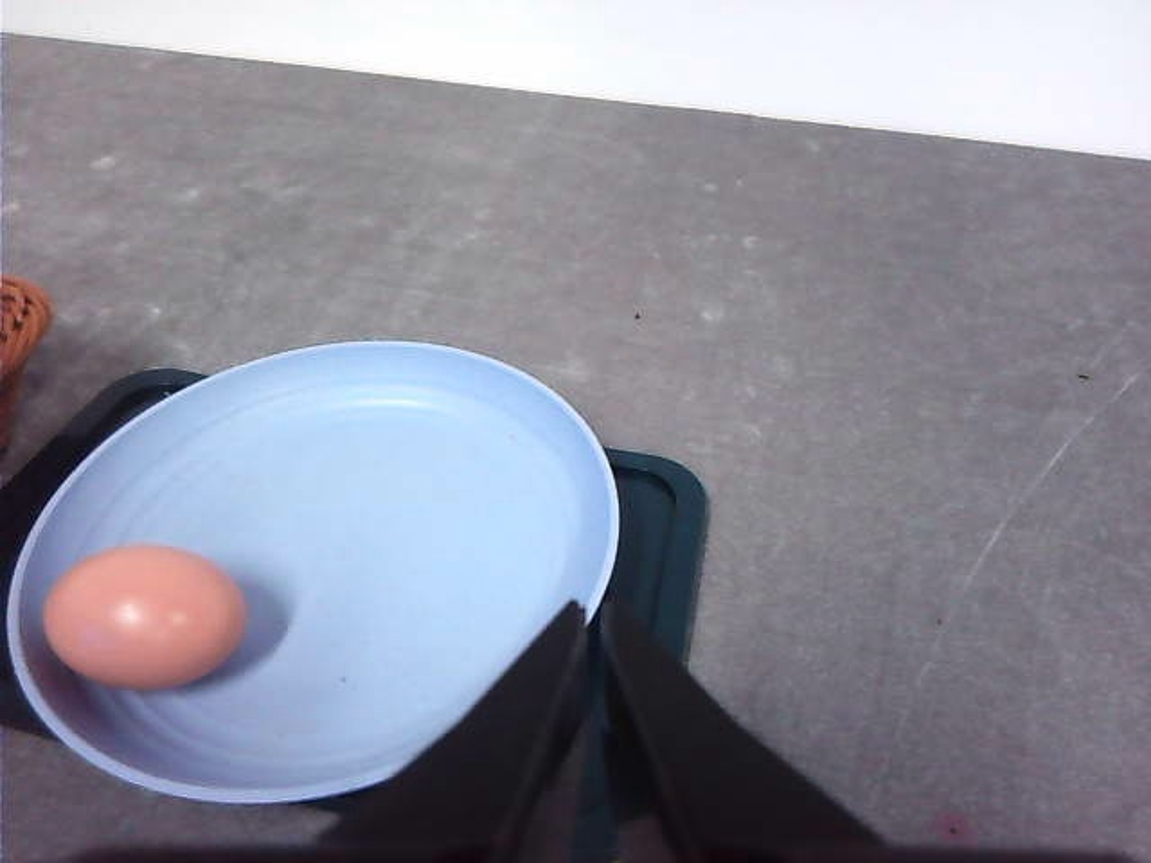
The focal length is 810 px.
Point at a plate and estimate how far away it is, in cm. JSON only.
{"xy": [405, 502], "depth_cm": 31.6}
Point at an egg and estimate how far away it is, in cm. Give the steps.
Pixel: (141, 615)
Edge pixels: (144, 545), (144, 689)
Size in pixels = 689 - 545 = 144 px
Real size ~ 4.4 cm
Depth = focal length * real size / size in pixels = 810 * 4.4 / 144 = 24.8 cm
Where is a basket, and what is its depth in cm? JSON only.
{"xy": [26, 306], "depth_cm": 31.4}
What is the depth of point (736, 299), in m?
0.45
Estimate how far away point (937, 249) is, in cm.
49.4
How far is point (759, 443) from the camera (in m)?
0.36
